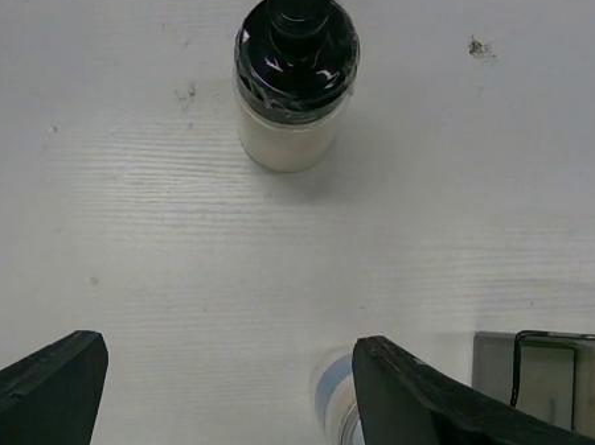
Exercise: find the lateral displacement from the fingertips to the pale black-capped bottle at (x=296, y=52). Roughly is fine. Write numbers in words.
Answer: right twenty-six millimetres
How far ahead along the tool axis is the pale black-capped bottle at (x=296, y=52) from the TCP? Roughly is fine. Write numbers in words.
Answer: one hundred thirty-three millimetres
